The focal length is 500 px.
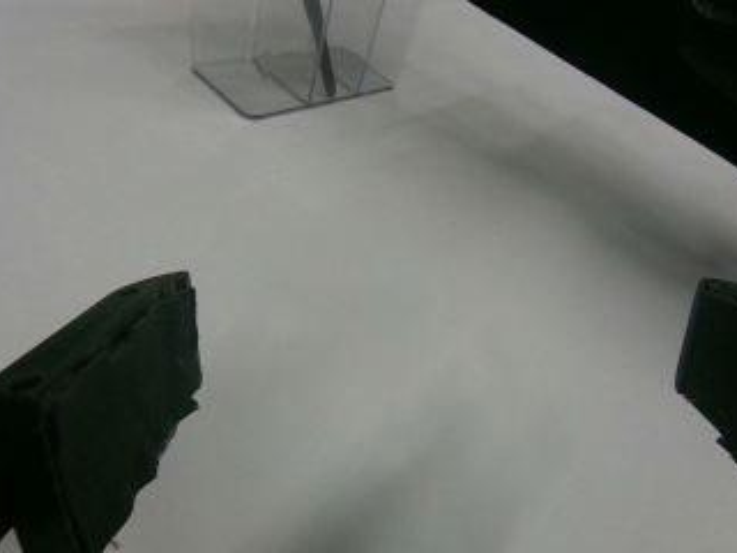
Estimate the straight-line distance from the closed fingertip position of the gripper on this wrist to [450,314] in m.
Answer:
0.110

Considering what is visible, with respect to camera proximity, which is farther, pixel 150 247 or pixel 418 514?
pixel 150 247

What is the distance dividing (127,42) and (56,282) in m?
0.183

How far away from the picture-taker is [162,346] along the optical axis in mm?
79

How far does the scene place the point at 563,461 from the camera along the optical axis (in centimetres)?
18.5

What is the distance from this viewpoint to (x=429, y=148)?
0.310m

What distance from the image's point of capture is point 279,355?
18.3 centimetres

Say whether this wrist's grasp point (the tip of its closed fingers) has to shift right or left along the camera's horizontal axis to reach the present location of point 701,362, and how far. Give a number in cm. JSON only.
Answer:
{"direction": "right", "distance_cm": 4.1}

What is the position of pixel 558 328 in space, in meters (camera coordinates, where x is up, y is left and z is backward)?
(-0.025, -0.090, -0.233)

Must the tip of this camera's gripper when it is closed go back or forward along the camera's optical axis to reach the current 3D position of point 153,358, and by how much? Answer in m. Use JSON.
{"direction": "back", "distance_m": 0.037}

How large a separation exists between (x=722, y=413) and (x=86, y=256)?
0.649ft

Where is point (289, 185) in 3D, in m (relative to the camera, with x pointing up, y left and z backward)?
(0.045, 0.039, -0.249)

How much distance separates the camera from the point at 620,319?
0.822 feet

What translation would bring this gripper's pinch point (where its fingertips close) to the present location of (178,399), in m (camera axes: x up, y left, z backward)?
(-0.013, 0.046, 0.029)

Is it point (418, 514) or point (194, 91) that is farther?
point (194, 91)

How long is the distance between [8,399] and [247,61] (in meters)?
0.270

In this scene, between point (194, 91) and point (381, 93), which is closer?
point (194, 91)

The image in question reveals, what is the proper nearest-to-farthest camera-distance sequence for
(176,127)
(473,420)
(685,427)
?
(473,420) → (685,427) → (176,127)

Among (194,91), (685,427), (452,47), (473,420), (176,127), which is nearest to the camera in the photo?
(473,420)

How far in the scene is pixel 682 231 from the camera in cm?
33.3

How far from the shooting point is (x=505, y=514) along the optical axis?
0.542 ft

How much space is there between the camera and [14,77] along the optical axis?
0.247 metres

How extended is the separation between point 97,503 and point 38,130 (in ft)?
0.719

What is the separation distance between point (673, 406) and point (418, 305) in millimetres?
126

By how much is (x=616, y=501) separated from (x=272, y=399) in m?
0.131

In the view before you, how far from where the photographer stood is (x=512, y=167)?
324 millimetres

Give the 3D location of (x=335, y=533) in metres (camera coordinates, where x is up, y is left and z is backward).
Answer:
(-0.076, 0.010, -0.148)
